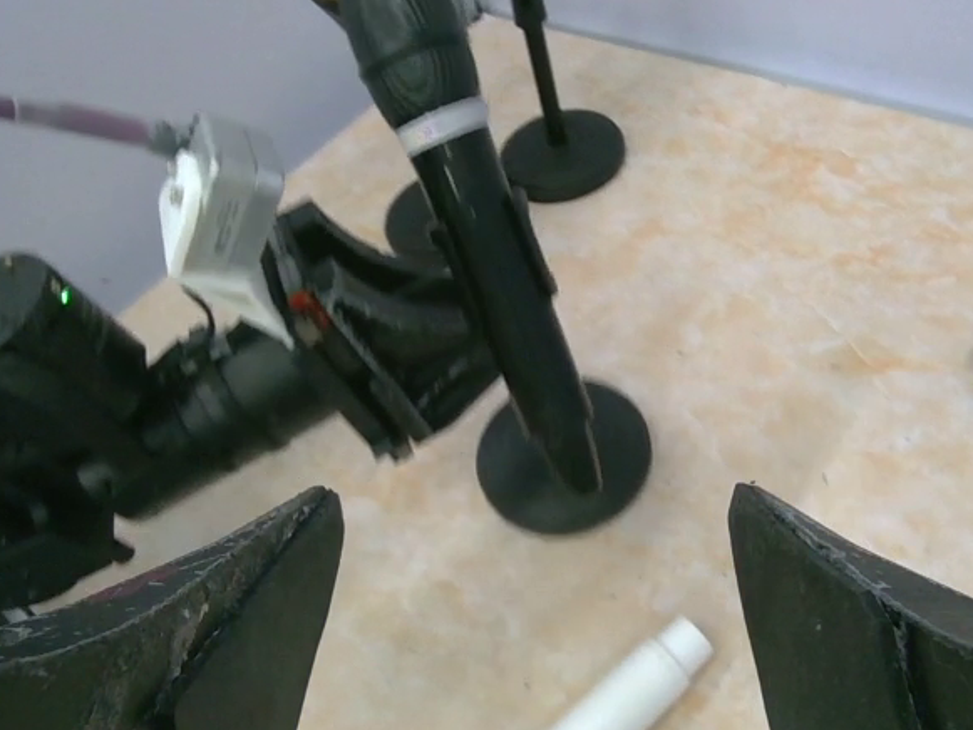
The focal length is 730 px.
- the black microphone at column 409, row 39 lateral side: left
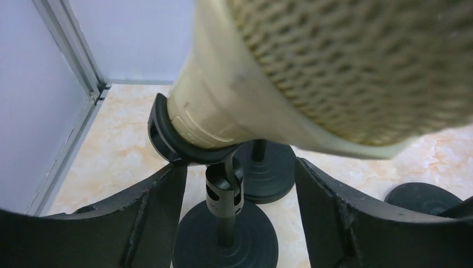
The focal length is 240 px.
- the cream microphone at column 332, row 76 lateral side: right
